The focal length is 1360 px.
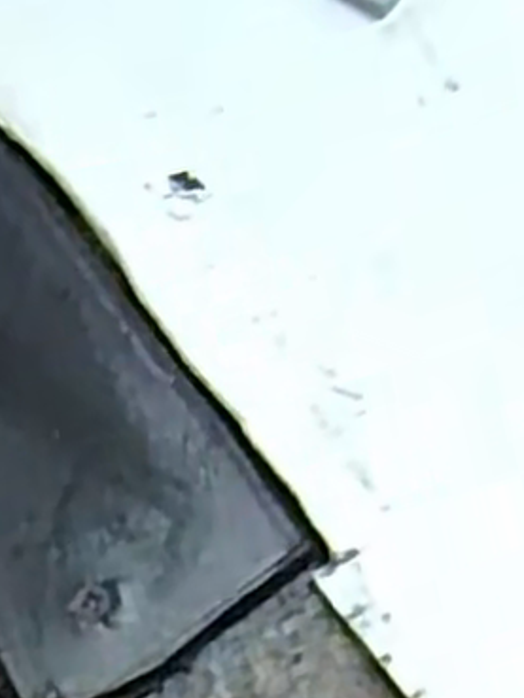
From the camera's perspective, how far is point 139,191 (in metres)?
0.287

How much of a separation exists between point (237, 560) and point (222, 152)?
3.67 inches

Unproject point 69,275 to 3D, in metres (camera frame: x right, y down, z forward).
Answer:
(-0.039, -0.015, 0.273)

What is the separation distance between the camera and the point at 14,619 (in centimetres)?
24.4

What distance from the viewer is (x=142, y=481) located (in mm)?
254

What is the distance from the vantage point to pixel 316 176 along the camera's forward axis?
0.960 ft

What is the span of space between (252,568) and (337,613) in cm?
1.8

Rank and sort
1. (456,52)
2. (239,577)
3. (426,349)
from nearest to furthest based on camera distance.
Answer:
(239,577), (426,349), (456,52)

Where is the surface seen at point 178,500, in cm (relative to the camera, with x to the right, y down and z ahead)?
(-1.5, 2.8, 25.3)

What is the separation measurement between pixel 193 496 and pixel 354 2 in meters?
0.126

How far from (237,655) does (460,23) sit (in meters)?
0.147

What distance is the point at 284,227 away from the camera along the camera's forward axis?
0.288m

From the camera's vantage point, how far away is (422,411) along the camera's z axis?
0.267 m

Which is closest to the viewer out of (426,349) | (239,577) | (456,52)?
(239,577)

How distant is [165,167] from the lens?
290mm

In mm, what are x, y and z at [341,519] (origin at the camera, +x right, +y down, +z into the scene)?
(15, 32, 255)

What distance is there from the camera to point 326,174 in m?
0.293

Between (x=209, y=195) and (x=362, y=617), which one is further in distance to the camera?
(x=209, y=195)

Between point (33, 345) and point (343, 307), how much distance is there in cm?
6.3

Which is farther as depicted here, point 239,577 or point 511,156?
point 511,156

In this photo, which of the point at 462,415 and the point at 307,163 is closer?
the point at 462,415

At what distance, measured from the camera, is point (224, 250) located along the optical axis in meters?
0.286

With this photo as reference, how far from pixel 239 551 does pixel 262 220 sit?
0.076 meters
